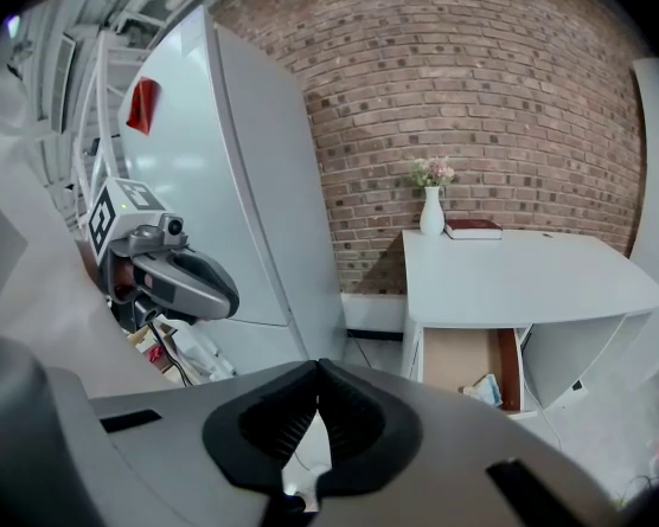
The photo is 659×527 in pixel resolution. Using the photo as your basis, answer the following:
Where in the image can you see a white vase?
[432,213]

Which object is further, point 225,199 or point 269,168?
point 269,168

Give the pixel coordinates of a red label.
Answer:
(144,104)

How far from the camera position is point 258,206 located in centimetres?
40.6

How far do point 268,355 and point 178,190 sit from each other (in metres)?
0.64

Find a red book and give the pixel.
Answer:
[474, 227]

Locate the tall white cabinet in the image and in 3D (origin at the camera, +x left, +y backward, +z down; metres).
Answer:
(254,180), at (0.178, -0.386, -0.200)

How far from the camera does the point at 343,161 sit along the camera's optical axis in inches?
33.67

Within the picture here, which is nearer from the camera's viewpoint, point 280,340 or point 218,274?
point 218,274

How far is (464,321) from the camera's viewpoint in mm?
329

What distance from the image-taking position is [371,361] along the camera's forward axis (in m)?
1.17

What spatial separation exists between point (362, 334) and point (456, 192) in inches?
45.48

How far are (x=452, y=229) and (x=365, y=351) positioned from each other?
101.6 centimetres

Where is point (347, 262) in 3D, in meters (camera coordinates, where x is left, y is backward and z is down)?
(-0.116, -1.122, -0.008)

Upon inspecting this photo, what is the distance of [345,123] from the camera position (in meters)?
0.76

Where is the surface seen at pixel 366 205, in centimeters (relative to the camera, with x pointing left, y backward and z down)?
(-20.1, -92.8, -31.0)

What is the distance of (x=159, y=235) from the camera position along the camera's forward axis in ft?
0.48

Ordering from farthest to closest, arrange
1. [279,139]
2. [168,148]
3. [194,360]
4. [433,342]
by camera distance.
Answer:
[194,360], [433,342], [279,139], [168,148]

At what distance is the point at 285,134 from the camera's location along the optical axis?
52.8 centimetres

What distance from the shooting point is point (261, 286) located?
0.45 m

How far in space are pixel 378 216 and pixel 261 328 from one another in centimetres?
78.2
